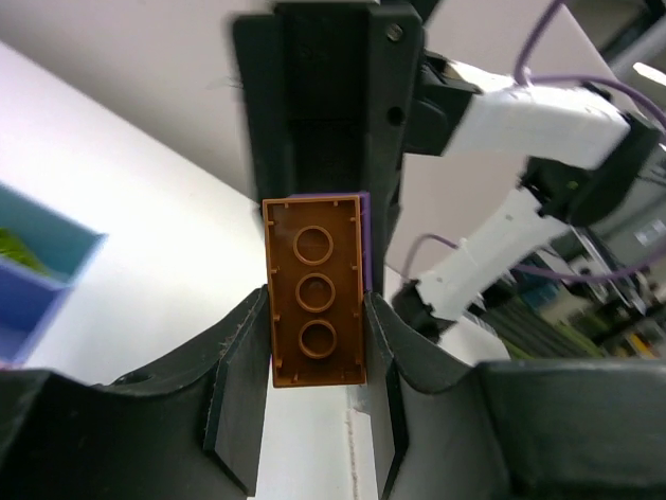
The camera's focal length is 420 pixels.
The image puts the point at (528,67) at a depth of 67.9 cm.
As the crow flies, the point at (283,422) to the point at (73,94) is 55.1 cm.
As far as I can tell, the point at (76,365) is 36.8 cm from the camera.
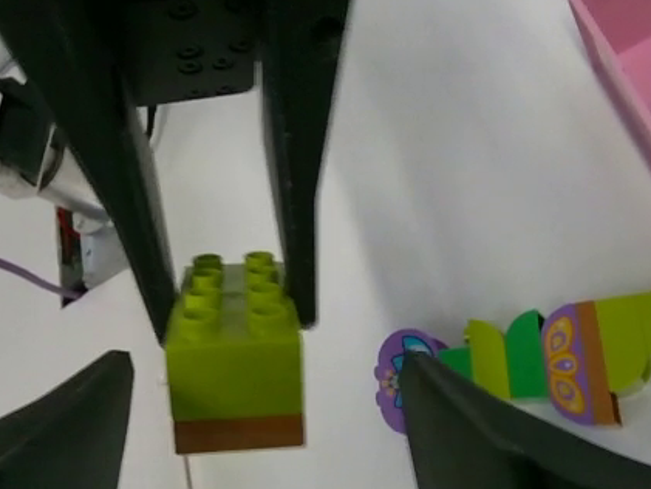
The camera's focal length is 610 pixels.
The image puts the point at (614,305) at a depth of 31.7 cm.
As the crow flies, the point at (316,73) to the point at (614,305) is 24.1 cm.
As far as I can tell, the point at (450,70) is 45.0 cm from the camera.
